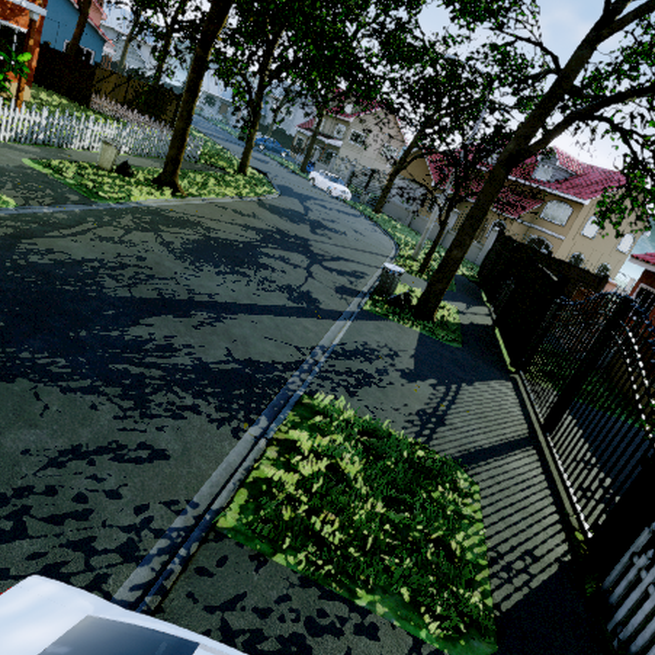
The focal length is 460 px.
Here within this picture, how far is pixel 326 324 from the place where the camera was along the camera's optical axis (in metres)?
10.3

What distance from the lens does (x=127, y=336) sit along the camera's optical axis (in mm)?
6709

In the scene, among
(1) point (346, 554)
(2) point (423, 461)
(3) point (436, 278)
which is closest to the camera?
(1) point (346, 554)

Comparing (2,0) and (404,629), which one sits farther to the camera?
(2,0)

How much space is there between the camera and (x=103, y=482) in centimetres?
443

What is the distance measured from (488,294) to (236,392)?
15042 mm

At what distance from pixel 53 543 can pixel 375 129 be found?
53.6 metres

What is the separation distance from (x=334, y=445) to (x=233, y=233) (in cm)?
945

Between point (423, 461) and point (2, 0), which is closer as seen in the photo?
point (423, 461)

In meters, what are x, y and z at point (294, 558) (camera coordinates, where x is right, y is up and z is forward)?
(-0.32, -2.12, 4.54)

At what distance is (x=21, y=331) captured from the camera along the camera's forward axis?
5.82 m

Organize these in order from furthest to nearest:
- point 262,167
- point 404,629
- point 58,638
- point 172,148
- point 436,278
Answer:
point 262,167, point 172,148, point 436,278, point 404,629, point 58,638

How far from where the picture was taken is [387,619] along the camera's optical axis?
14.2ft

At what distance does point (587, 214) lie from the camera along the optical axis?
1381 inches

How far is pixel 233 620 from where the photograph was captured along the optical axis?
150 inches

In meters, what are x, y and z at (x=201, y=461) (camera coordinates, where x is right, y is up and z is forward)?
(-1.39, -1.43, 5.20)

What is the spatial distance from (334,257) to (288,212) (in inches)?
223

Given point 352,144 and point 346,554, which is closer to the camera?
point 346,554

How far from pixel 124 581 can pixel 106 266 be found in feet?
20.3

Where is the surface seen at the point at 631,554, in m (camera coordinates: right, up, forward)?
(3.29, -2.42, 5.41)

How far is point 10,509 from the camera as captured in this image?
3850mm

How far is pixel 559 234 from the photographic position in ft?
117

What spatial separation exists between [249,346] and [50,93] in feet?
78.4
